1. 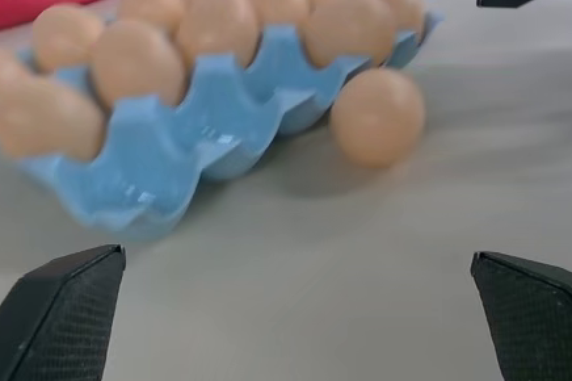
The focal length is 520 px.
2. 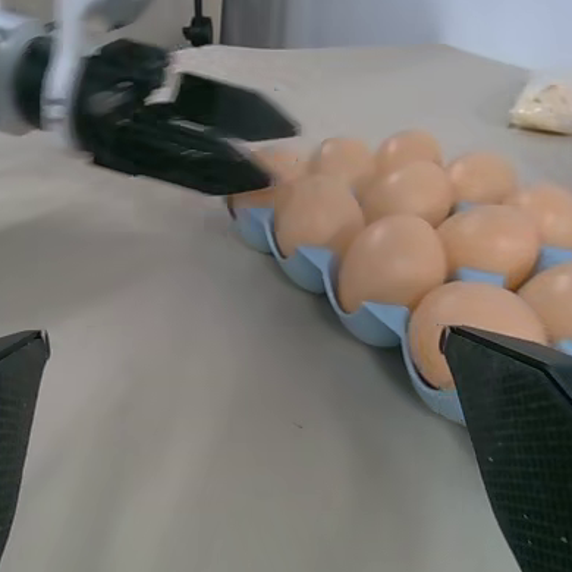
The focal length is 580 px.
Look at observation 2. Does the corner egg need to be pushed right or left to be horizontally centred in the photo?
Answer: left
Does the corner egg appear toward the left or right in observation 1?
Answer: left
